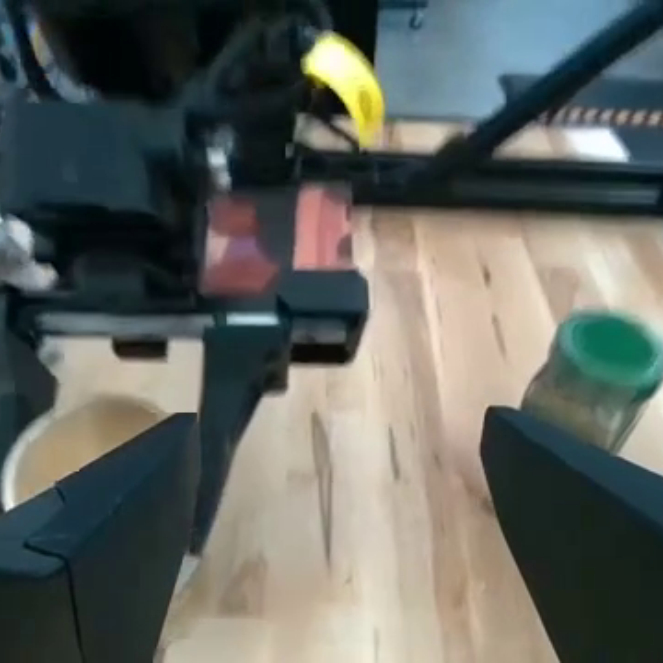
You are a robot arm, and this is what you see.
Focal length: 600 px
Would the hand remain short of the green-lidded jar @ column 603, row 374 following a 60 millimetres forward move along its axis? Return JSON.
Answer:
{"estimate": true}
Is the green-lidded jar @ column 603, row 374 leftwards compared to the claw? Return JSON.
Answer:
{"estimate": false}
